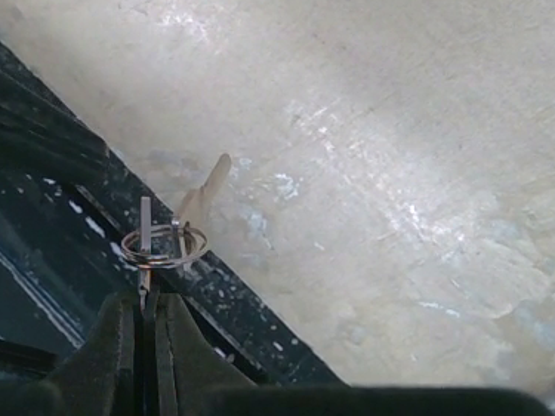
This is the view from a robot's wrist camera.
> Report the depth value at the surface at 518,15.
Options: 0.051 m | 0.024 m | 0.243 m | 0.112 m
0.243 m
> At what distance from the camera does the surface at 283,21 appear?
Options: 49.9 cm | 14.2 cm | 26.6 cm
26.6 cm
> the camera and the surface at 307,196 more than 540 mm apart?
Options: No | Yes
No
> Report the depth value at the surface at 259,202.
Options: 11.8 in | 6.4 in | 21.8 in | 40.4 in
11.8 in
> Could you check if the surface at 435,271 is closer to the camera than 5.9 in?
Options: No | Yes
No
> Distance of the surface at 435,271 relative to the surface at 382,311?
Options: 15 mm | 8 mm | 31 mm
31 mm
